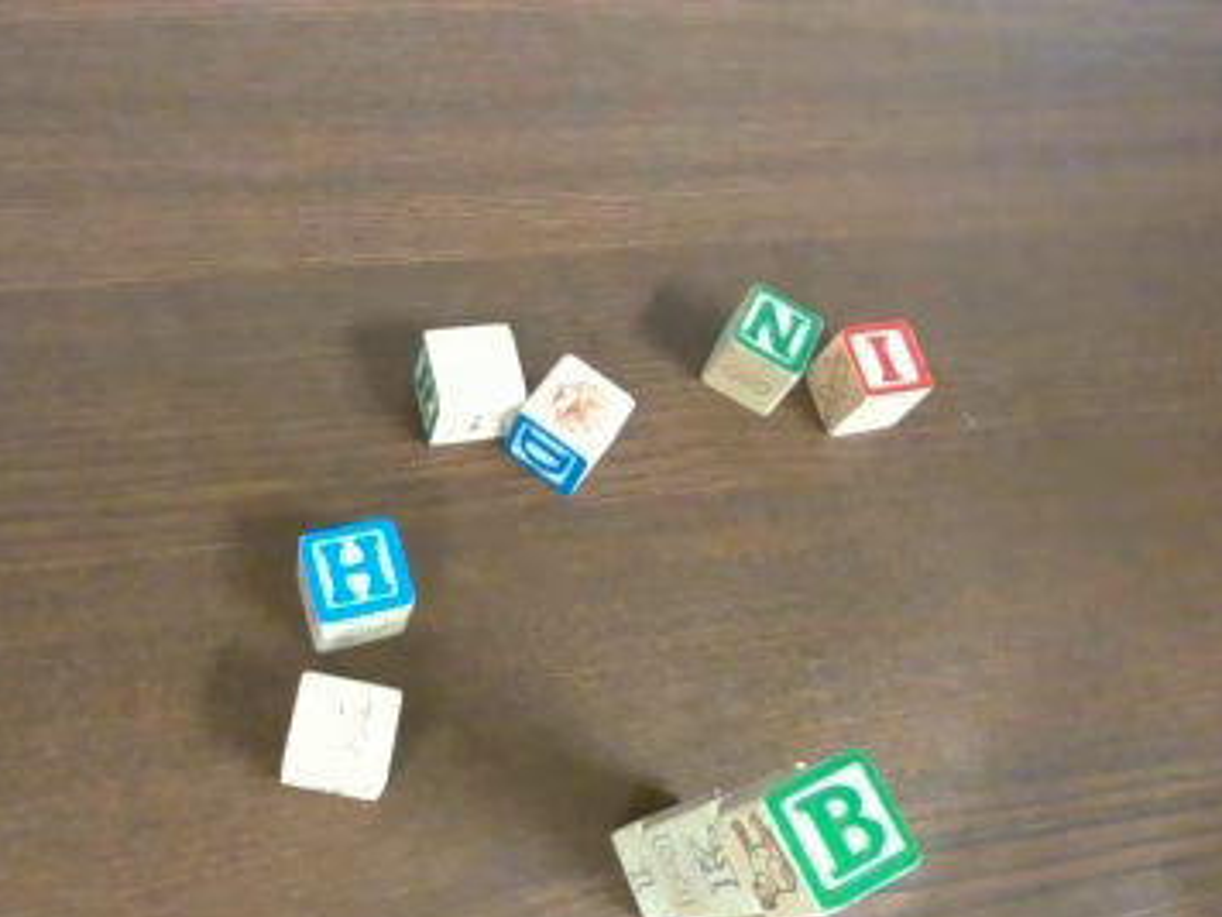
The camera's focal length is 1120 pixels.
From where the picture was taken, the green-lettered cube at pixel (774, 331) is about 41 centimetres away.
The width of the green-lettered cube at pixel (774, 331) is 3 centimetres.
